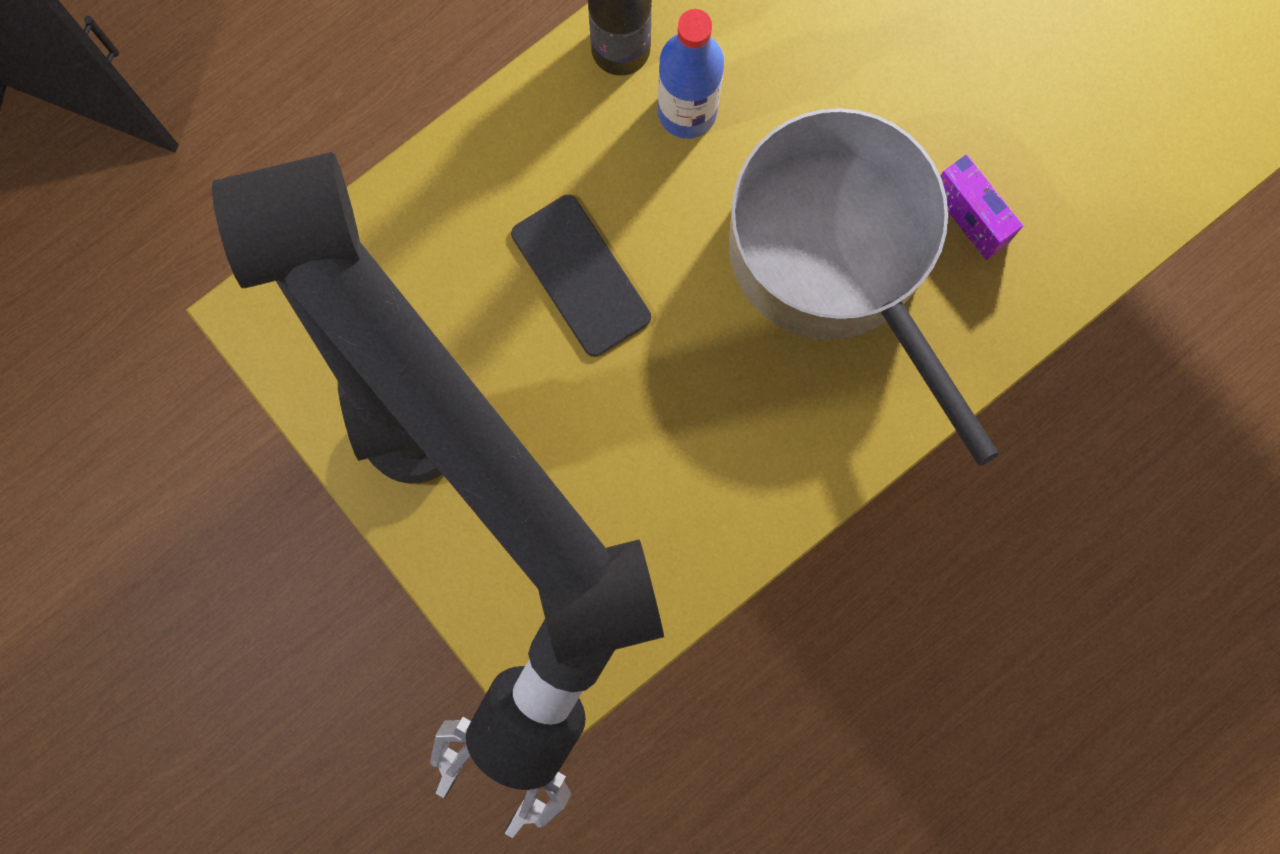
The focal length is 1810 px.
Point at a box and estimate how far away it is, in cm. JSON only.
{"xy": [978, 208], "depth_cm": 172.0}
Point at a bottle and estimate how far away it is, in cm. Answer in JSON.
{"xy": [690, 77], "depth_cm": 164.5}
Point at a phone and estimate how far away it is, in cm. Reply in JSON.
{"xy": [581, 275], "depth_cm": 177.2}
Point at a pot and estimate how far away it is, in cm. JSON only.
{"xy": [846, 238], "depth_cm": 178.3}
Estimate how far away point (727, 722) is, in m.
2.61
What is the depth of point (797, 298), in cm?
177.4
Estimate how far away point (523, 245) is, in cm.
177.7
